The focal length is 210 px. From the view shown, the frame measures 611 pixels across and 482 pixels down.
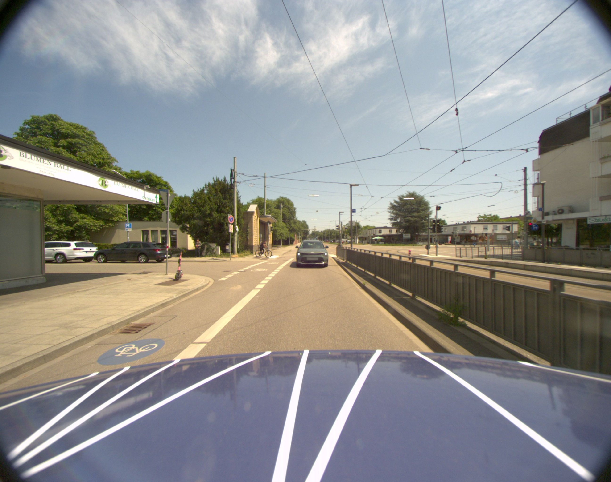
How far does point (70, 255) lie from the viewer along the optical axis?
1384 centimetres

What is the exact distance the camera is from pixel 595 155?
15.9 meters

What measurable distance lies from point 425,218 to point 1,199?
82093 millimetres

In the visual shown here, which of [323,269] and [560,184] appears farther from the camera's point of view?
[560,184]

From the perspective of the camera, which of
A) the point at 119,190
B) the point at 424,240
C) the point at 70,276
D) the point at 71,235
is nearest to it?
the point at 119,190

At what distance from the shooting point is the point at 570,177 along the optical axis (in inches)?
751

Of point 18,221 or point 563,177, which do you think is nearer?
point 18,221

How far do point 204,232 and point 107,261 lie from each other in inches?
253

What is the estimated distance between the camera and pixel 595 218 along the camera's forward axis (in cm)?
1613

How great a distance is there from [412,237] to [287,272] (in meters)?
75.1

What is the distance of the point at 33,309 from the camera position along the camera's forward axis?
5027mm

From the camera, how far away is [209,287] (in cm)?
797

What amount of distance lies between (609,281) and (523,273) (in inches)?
90.7

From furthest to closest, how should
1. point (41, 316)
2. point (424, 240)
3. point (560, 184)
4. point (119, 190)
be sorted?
point (424, 240)
point (560, 184)
point (119, 190)
point (41, 316)

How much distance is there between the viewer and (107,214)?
73.1ft

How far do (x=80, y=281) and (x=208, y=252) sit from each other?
1010cm

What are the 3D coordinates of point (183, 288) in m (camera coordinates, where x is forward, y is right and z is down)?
(7.36, -4.22, 1.56)

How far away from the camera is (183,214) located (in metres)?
17.3

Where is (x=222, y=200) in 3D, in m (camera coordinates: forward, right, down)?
(18.98, -7.47, -3.82)

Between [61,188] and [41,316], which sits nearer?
[41,316]

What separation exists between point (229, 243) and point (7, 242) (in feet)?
41.4

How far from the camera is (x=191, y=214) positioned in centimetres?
1740

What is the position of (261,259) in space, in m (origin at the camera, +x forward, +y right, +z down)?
(18.68, -3.98, 1.42)
